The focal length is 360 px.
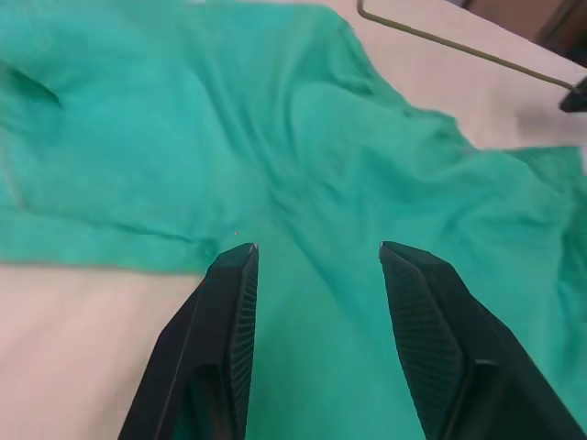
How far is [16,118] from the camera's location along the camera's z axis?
19.4 cm

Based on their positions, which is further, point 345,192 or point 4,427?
point 345,192

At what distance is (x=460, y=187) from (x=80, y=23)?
9.98 inches

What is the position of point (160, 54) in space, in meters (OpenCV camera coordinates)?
(-0.089, -0.111, 0.236)

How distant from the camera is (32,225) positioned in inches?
6.41

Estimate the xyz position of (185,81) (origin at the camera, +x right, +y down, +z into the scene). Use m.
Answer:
(-0.069, -0.090, 0.229)

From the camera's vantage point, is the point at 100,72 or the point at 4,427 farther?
the point at 100,72

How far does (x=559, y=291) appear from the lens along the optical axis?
0.218 metres

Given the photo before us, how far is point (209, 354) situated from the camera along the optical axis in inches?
2.45

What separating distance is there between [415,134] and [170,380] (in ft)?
0.740

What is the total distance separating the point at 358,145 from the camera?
8.90 inches

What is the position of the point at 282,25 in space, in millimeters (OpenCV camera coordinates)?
(-10, -160, 290)

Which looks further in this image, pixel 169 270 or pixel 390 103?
pixel 390 103

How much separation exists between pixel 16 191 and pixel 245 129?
125 mm

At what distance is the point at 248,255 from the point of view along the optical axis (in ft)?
0.297

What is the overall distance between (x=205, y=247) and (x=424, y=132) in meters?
0.167

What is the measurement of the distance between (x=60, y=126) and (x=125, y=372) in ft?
0.464

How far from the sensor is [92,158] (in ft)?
0.621

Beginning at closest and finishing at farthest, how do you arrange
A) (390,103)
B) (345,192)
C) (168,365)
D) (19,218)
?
(168,365)
(19,218)
(345,192)
(390,103)

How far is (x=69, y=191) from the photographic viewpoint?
0.582 ft

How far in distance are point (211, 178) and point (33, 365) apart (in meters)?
0.114

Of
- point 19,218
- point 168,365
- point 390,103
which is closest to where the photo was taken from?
point 168,365

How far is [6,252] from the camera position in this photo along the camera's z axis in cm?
15.5
